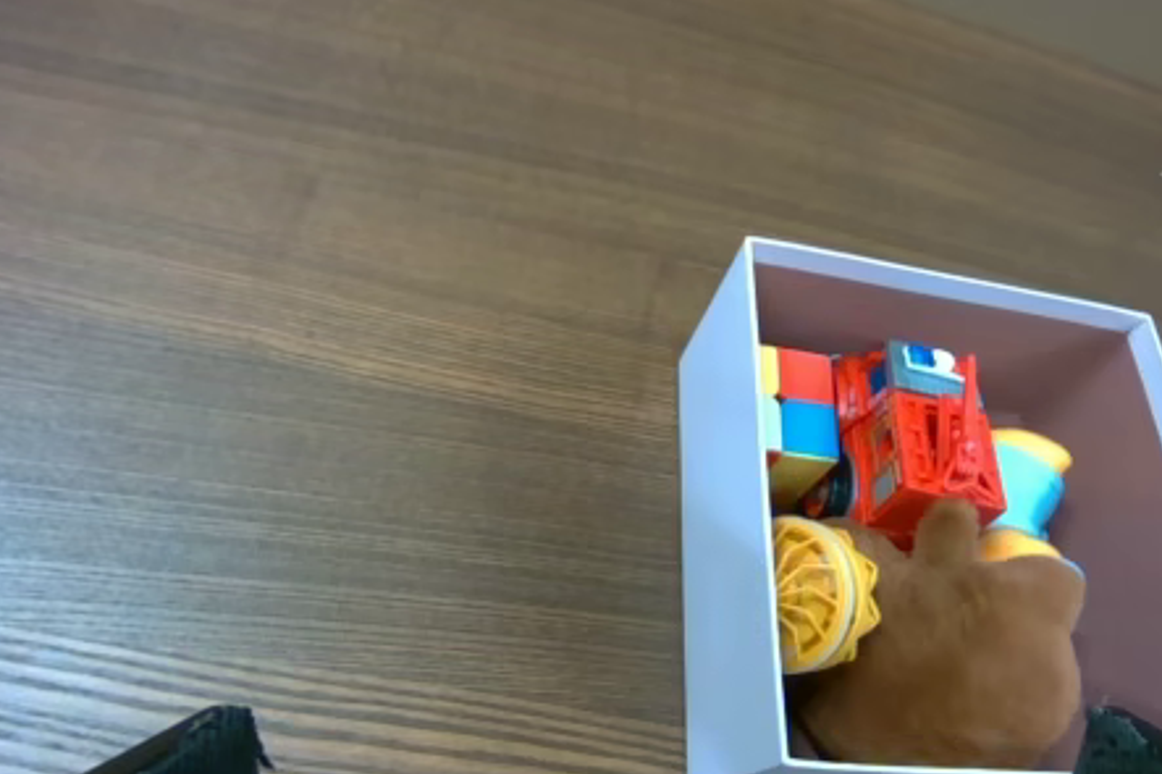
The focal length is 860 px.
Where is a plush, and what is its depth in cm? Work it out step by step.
Location: (953, 696)
Edge pixels: (933, 764), (945, 502)
Span in pixels = √((945 - 933)² + (764 - 502)²) = 262 px
Real span ≈ 9.0 cm
Distance from the camera = focal length × real span / span in pixels = 860 × 9.0 / 262 = 29.5 cm
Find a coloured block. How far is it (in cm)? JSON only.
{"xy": [809, 418], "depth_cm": 34.0}
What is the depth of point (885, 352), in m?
0.346
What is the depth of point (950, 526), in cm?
30.4
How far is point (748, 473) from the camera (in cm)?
28.5
